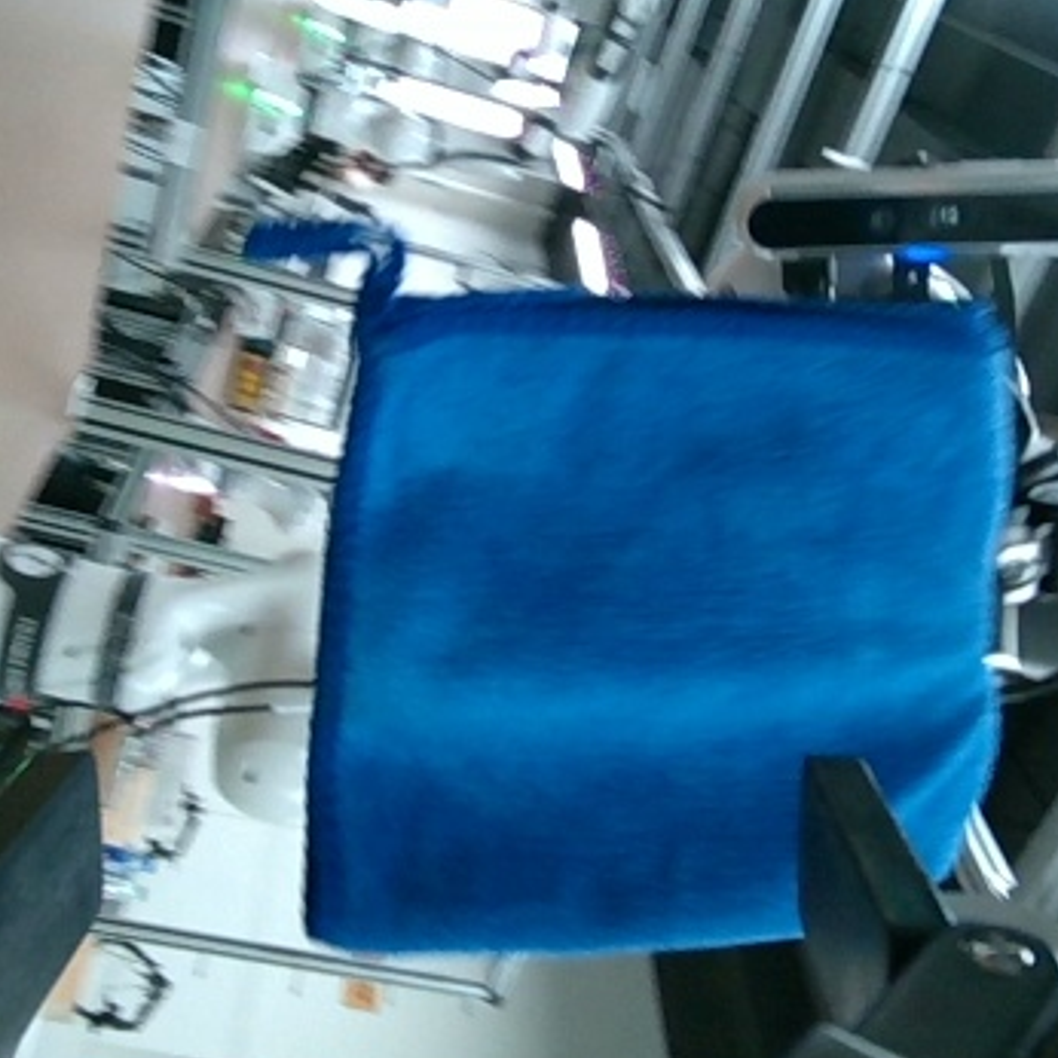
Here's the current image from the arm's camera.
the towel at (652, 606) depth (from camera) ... 189 mm.
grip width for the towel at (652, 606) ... 111 mm.
